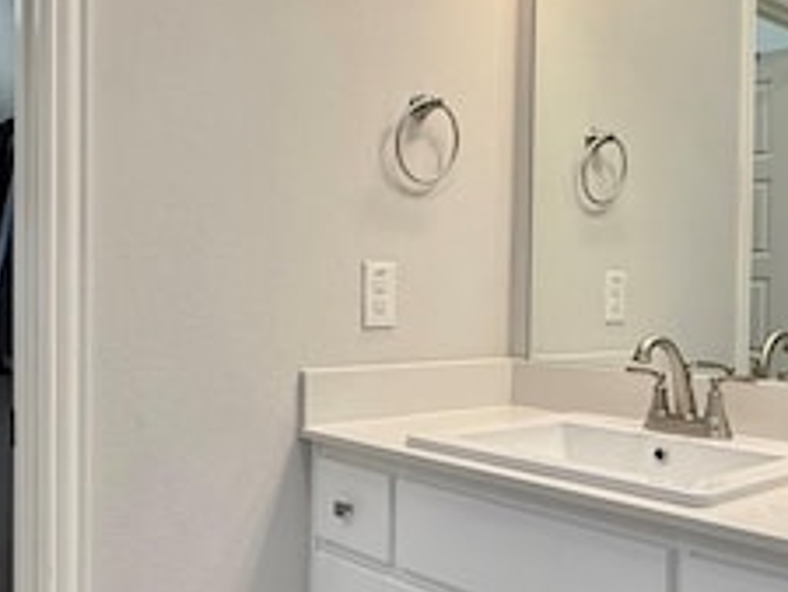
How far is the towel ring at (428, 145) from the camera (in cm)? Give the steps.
Endpoints: (423, 93), (423, 195)
Real span ≈ 20.1 cm
Apparent span = 195 − 93 = 102 px
Focal length ≈ 930 px
Depth = focal length × real span ÷ apparent span = 930 × 20.1 ÷ 102 = 183.3 cm
